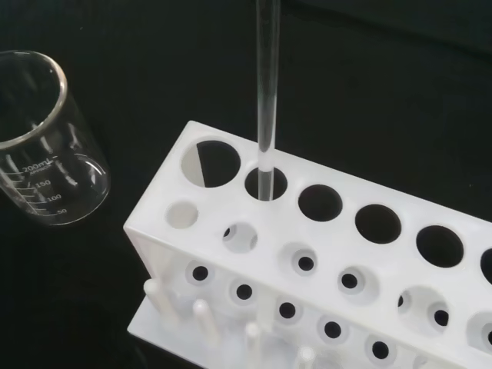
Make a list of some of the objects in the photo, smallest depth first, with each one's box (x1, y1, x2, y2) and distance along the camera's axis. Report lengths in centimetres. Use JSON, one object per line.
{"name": "white test tube rack", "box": [125, 121, 492, 369], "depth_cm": 20.8}
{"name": "glass beaker", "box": [0, 51, 110, 225], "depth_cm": 26.8}

